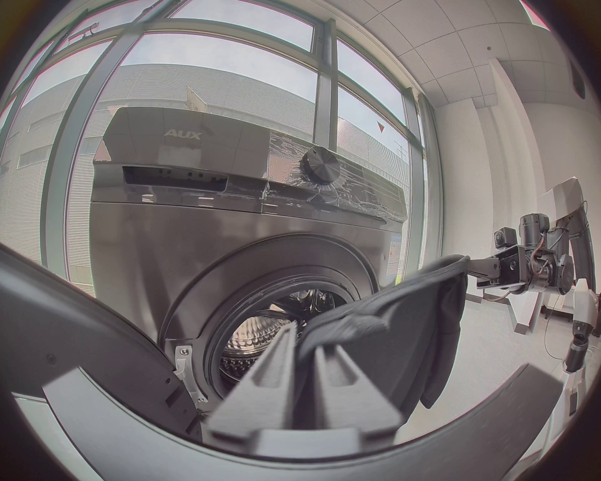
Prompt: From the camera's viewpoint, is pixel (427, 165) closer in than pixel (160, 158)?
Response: Nope

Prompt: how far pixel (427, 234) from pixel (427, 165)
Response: 35.2 in

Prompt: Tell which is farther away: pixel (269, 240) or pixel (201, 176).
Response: Pixel (269, 240)

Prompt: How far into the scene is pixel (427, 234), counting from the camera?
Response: 66.3 in

